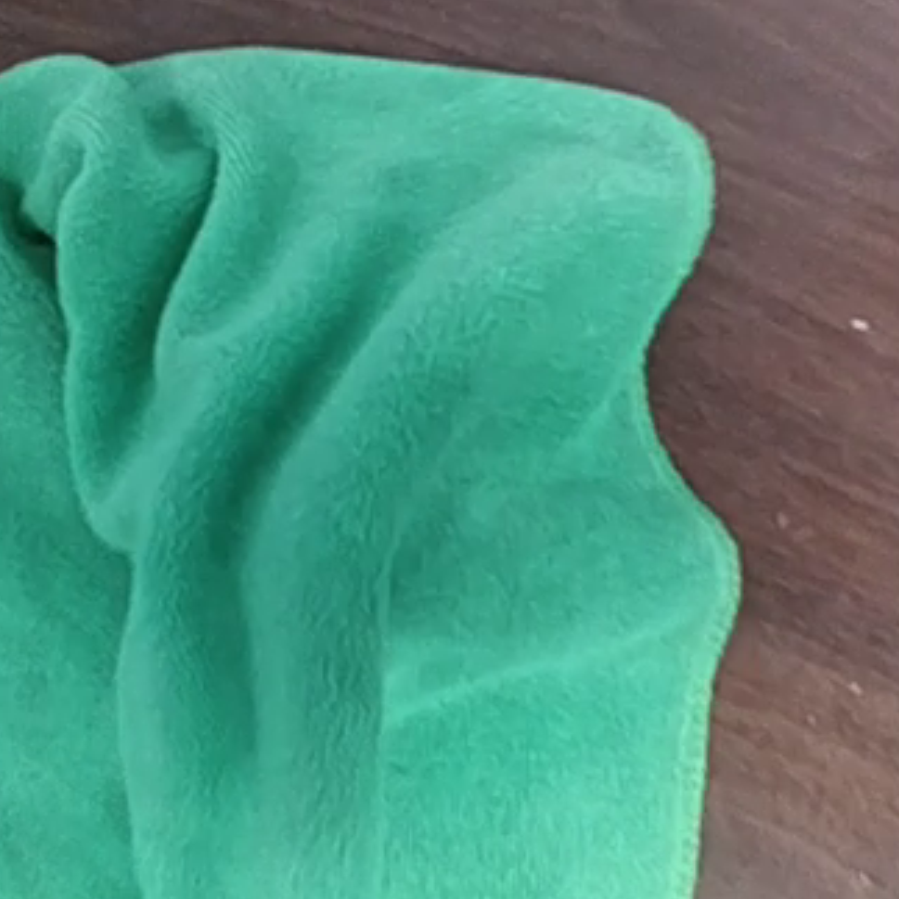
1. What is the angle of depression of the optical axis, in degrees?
~79 degrees
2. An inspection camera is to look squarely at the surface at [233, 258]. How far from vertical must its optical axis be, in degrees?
~14 degrees
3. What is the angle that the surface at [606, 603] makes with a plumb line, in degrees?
~59 degrees
